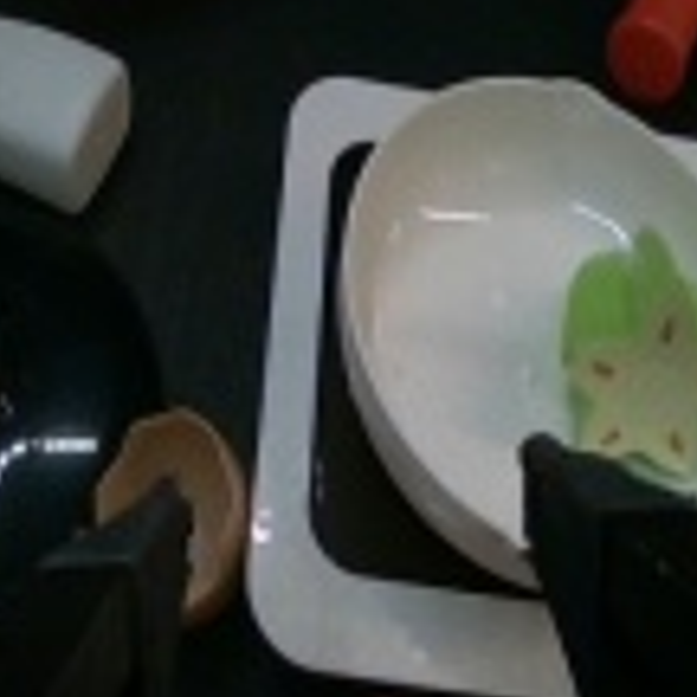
### What depth would a depth sensor at the camera report for the pan at (474, 261)?
32.4 cm

### Is point (674, 383) less than 10 cm out from the lens? True or false?
false

### I'd like the distance from the camera to point (293, 622).
27.5 cm

